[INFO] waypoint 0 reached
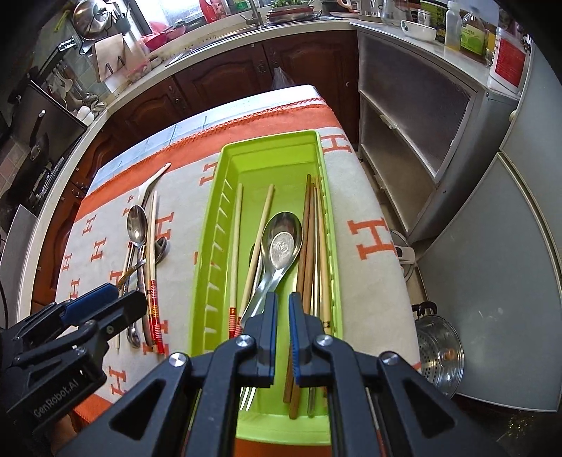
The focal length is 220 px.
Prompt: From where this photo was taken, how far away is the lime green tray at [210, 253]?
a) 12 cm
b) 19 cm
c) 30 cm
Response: b

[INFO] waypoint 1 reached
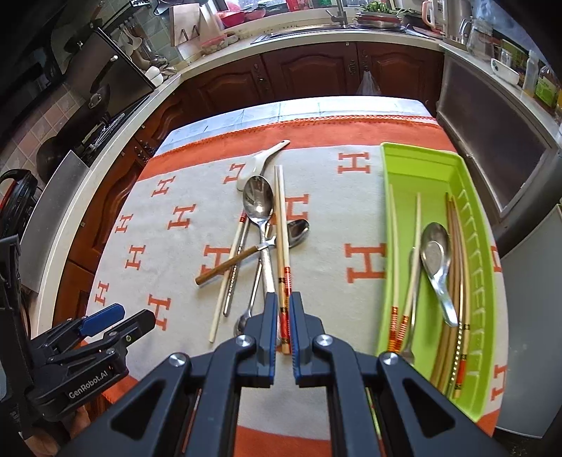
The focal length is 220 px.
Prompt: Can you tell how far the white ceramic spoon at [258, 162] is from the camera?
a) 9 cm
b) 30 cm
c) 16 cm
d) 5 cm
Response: b

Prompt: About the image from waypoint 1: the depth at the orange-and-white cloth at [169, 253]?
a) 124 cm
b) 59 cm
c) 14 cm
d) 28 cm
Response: d

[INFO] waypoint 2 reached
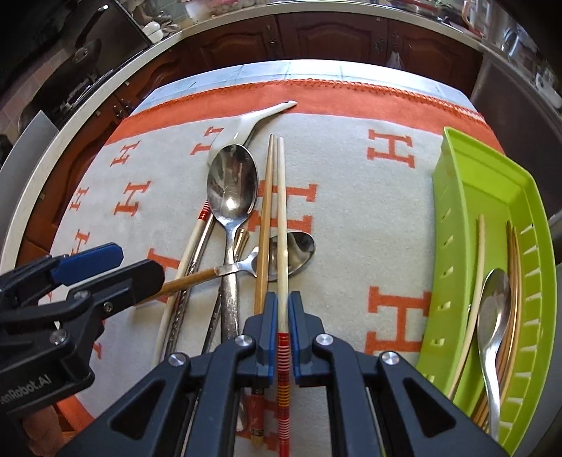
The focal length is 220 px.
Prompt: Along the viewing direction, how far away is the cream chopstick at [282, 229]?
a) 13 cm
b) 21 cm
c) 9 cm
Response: a

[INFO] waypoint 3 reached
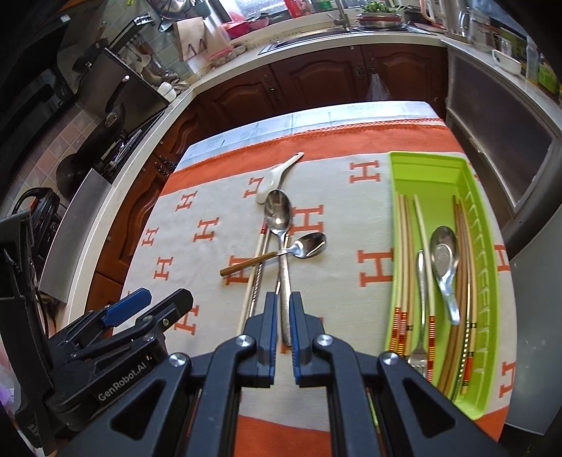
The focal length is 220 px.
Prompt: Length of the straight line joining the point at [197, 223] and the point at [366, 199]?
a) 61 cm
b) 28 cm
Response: b

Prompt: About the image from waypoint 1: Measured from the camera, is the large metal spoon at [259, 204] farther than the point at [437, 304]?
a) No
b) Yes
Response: b

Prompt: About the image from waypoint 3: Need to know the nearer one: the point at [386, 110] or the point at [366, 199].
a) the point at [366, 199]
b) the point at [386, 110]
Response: a

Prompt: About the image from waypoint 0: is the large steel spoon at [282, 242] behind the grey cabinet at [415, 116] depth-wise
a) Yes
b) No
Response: b

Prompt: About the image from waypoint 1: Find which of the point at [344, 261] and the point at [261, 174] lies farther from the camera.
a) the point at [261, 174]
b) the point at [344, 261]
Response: a

